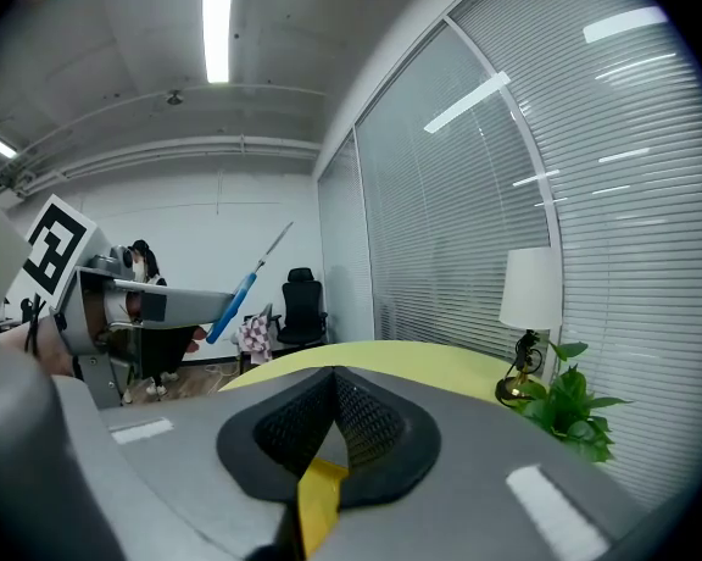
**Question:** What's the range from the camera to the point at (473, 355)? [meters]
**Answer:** That's 0.63 meters.

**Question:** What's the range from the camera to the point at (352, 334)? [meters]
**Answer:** That's 1.70 meters.

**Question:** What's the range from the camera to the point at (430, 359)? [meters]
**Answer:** That's 0.67 meters.

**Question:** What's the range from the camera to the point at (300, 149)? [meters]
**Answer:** That's 1.99 meters.

